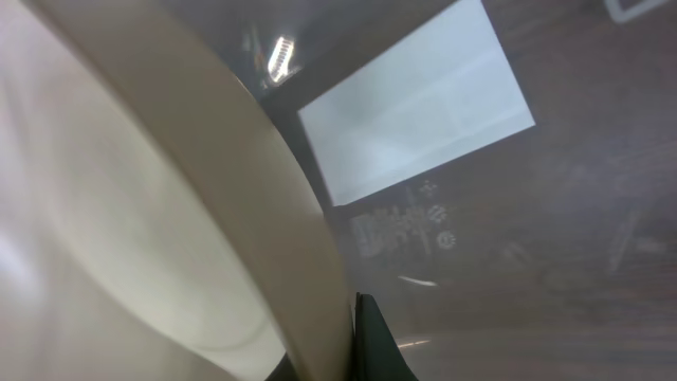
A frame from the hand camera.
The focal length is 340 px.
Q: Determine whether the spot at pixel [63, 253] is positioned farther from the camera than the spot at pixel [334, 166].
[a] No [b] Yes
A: a
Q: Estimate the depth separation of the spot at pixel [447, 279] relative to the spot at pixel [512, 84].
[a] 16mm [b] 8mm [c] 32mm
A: c
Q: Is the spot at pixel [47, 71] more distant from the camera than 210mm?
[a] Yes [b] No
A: b
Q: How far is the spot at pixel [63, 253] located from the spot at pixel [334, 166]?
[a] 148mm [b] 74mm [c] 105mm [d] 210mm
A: a
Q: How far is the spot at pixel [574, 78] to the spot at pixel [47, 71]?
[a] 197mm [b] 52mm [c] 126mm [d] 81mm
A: a
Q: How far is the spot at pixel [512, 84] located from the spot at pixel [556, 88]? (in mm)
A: 19mm
